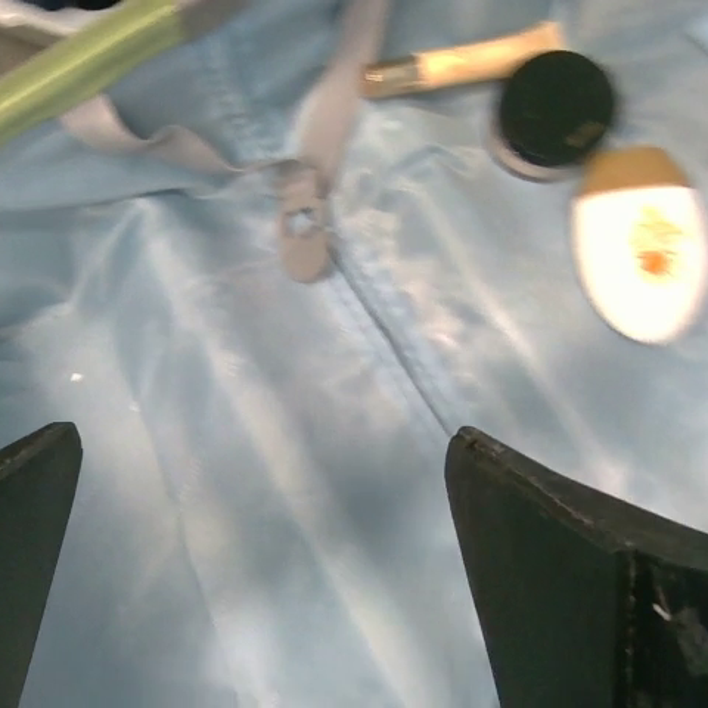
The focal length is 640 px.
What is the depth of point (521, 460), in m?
0.117
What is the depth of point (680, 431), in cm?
31.3
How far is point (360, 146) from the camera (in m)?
0.338
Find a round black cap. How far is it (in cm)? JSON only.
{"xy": [556, 103], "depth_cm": 32.5}
